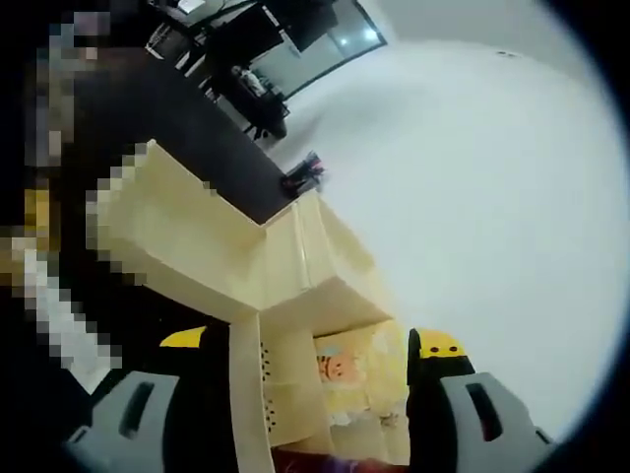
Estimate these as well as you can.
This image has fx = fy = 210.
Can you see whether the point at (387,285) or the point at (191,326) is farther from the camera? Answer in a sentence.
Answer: The point at (387,285) is further away.
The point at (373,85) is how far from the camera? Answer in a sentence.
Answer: I'd estimate 96.9 cm.
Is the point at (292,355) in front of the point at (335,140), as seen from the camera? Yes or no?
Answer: Yes
